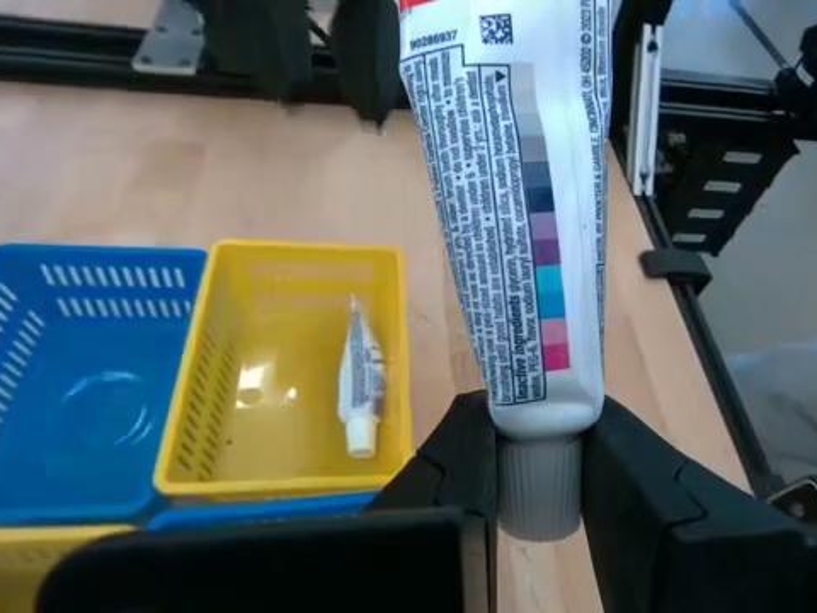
the yellow tray est. width (m):
0.113
the white tube at [508, 205] to the yellow tray at [218, 358] dist (m):
0.285
the white tube depth (from camera) (m):
0.077
